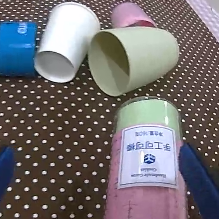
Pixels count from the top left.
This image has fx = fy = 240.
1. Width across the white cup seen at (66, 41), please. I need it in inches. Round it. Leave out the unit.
2
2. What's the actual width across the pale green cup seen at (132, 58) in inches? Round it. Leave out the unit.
3
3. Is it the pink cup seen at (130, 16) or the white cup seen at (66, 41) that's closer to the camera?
white cup
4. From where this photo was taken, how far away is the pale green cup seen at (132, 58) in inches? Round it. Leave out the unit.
10
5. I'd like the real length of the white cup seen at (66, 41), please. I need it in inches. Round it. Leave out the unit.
4
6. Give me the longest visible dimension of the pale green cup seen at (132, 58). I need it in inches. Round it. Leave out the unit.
5
